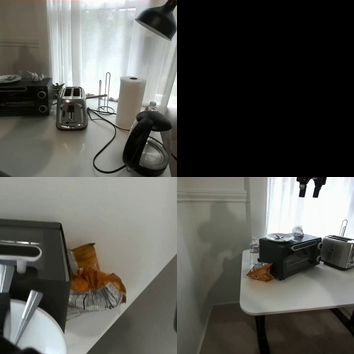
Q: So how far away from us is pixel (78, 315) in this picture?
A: 66 centimetres.
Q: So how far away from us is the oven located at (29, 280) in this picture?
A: 39 centimetres.
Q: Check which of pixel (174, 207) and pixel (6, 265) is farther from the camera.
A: Pixel (174, 207).
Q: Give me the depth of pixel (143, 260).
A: 64 centimetres.
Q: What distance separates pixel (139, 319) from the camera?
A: 145 centimetres.
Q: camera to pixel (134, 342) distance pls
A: 140 centimetres.
